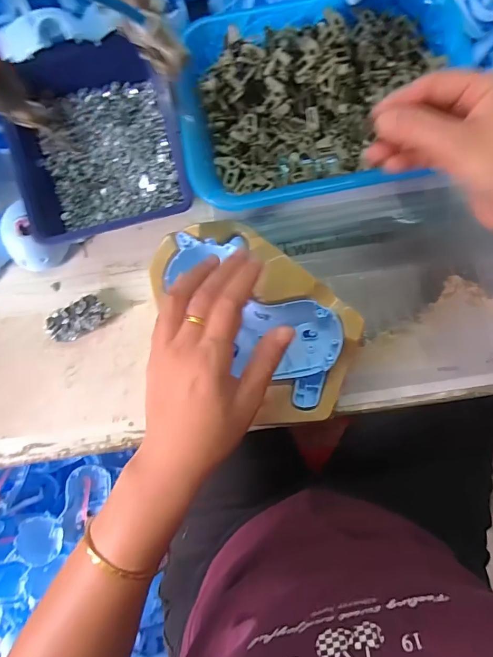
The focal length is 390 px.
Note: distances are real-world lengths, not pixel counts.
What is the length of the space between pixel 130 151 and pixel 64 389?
23.5 centimetres

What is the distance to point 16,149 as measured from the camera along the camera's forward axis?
0.353 metres

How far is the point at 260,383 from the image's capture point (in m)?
0.264

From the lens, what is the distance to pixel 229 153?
36.7cm

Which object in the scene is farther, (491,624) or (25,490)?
(25,490)

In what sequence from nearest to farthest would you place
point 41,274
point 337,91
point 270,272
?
1. point 270,272
2. point 337,91
3. point 41,274

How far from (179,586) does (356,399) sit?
0.298 meters

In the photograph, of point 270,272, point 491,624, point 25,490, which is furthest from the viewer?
point 25,490

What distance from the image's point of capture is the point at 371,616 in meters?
0.215

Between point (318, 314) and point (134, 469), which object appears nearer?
point (134, 469)

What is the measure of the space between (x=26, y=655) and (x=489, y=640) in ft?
0.915

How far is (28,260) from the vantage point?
39.4 cm

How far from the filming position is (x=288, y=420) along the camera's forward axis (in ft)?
1.079

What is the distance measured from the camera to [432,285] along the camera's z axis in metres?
0.353

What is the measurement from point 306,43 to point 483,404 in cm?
46.1

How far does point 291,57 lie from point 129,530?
39.7 cm

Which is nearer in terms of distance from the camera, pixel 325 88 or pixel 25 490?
pixel 325 88

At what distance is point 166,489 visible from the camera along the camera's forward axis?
0.260 metres

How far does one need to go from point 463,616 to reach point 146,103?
459 millimetres

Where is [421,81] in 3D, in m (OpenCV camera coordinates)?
(0.116, -0.163, 0.241)

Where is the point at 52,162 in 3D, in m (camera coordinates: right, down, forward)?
(-0.178, -0.156, 0.377)

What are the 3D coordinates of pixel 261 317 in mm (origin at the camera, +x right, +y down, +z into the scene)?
(15, -10, 339)

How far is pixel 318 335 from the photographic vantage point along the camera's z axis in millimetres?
334
